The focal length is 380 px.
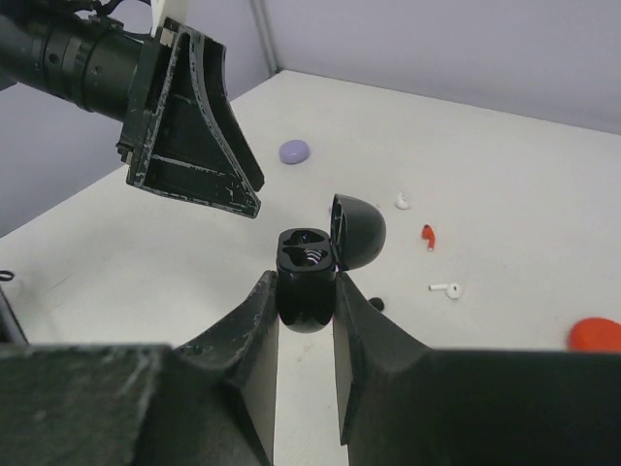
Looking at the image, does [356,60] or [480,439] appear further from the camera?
[356,60]

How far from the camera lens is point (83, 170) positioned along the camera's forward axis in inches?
29.46

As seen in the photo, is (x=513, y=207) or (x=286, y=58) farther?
(x=286, y=58)

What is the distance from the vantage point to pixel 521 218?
43.8 centimetres

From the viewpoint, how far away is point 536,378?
3.2 centimetres

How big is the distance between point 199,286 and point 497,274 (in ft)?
1.104

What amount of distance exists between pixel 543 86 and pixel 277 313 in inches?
24.26

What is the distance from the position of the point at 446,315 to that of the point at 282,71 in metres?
0.737

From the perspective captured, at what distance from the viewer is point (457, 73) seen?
638mm

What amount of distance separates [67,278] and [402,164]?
49.6cm

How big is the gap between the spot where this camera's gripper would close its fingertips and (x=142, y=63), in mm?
175

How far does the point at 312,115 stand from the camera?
0.715 meters

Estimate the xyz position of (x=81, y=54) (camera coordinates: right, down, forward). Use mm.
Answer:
(-143, -112, 232)

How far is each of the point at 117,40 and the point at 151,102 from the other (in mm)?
49

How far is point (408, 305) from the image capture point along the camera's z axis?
38.6cm

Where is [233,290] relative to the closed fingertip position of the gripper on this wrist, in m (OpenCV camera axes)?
(-0.091, 0.047, 0.293)

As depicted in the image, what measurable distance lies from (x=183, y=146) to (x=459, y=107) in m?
0.541

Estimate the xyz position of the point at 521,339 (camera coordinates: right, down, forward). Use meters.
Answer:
(0.190, 0.094, 0.339)

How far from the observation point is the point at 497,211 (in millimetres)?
453

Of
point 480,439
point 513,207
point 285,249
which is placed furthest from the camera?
point 513,207

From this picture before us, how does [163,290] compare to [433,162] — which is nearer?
[163,290]

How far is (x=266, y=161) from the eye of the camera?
62.7cm

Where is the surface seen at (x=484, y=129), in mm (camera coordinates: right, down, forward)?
(266, -163, 577)

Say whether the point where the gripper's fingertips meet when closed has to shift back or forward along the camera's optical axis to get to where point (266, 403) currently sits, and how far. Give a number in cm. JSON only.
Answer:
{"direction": "back", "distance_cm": 5.0}

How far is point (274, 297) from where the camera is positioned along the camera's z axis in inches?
4.72

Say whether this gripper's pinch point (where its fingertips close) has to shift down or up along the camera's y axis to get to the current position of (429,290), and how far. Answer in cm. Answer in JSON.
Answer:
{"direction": "down", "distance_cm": 4.0}

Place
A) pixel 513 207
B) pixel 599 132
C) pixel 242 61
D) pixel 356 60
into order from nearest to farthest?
pixel 513 207 < pixel 599 132 < pixel 356 60 < pixel 242 61
